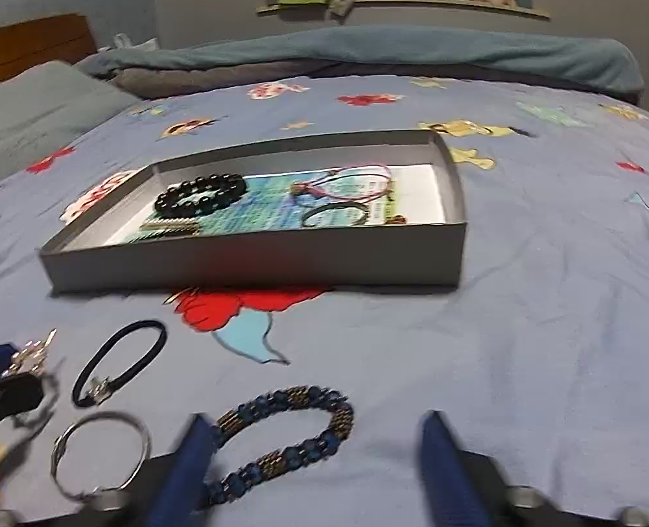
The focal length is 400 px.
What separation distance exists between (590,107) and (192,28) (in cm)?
223.7

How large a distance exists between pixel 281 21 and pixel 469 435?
7.880 feet

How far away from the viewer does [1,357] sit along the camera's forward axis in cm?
15.6

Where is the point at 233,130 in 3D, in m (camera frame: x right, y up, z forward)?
(-0.143, 0.218, 0.611)

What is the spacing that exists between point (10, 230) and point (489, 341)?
1.768ft

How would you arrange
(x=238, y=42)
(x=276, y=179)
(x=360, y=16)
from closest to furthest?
1. (x=276, y=179)
2. (x=238, y=42)
3. (x=360, y=16)

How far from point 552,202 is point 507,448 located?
0.773ft

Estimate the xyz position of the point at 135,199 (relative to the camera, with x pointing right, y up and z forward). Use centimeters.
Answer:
(-19.1, 7.0, 37.1)

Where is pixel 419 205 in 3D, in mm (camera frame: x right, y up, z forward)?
(69, 43, 285)

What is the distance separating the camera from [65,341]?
0.202 m

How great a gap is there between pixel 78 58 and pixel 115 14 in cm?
49.3

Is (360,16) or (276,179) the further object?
(360,16)

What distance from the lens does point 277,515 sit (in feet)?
0.341

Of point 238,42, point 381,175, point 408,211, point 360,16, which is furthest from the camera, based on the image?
point 360,16

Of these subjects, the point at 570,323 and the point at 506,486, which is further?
the point at 570,323

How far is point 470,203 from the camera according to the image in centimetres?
28.5

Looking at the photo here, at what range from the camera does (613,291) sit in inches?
7.07

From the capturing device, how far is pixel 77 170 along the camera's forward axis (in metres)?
0.568

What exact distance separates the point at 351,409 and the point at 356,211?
17.8 centimetres

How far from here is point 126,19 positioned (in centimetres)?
171.9

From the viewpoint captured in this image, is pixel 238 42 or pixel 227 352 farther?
pixel 238 42

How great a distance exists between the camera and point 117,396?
0.157 meters

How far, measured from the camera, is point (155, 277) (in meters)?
0.232
